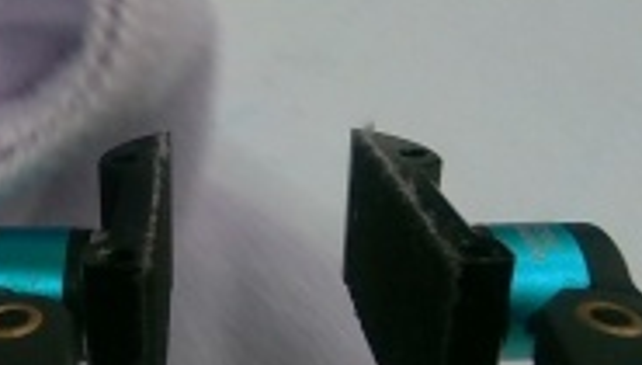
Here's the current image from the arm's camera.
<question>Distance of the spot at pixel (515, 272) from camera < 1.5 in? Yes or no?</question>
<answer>No</answer>
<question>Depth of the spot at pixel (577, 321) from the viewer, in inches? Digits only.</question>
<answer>2.9</answer>
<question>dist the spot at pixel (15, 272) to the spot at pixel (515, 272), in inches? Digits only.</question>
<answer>2.1</answer>
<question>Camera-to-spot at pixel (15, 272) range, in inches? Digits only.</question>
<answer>3.0</answer>
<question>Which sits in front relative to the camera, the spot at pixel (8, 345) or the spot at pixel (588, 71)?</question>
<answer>spot at pixel (8, 345)</answer>
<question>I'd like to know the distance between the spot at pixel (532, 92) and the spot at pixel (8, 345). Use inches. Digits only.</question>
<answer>6.7</answer>
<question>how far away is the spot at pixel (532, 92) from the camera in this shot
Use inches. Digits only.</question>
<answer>8.2</answer>
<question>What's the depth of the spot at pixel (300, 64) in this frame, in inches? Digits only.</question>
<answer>8.0</answer>
